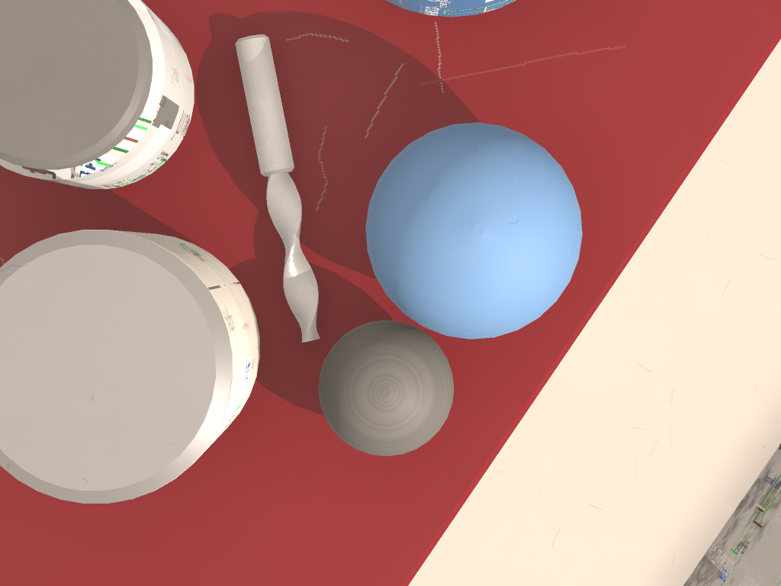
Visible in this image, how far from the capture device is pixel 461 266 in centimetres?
52.7

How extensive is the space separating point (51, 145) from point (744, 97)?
110.2 centimetres

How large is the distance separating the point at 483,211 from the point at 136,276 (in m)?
0.106

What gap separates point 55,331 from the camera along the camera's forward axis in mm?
482

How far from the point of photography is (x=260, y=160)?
1.911 ft

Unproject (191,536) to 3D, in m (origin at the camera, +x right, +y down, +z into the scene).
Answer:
(-0.065, 0.080, 0.594)

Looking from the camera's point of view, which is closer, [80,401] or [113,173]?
[80,401]

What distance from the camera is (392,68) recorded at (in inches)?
23.24

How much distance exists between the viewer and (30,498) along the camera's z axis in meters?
0.594

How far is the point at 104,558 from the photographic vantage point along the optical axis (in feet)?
1.949

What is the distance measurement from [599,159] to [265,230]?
0.112m

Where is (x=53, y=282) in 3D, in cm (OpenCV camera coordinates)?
(-9.0, -0.3, 48.2)

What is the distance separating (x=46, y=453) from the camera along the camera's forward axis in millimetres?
483

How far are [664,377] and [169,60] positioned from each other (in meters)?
1.048

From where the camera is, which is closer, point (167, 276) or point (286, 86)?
point (167, 276)

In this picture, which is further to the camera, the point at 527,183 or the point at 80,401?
the point at 527,183

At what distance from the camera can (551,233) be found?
533 mm

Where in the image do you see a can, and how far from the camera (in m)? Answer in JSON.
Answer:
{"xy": [118, 362], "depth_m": 0.482}
